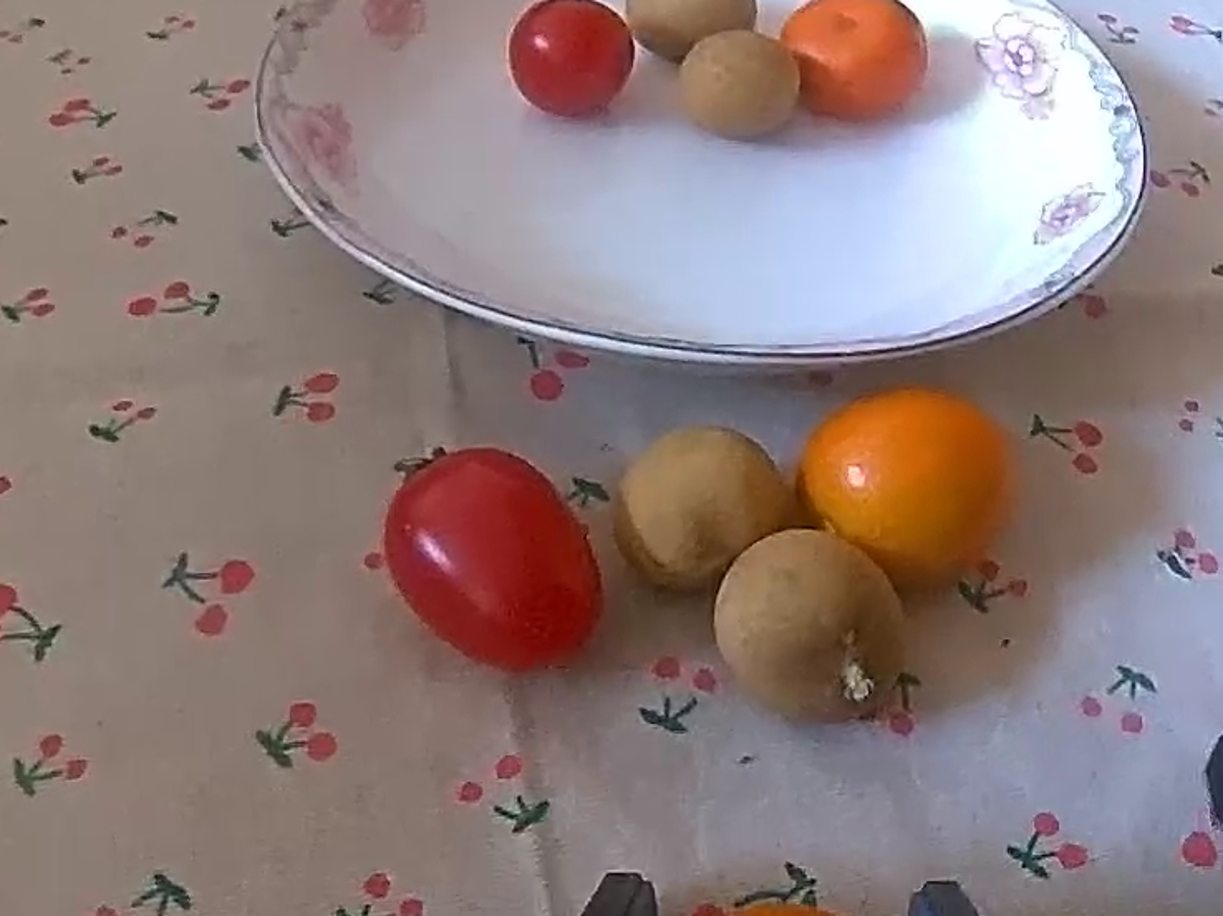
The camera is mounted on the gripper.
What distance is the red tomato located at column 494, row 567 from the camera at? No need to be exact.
Roughly 174 millimeters from the viewpoint.

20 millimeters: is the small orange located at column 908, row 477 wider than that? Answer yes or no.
Yes.

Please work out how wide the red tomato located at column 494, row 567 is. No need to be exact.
About 28 millimeters, judging by the image.

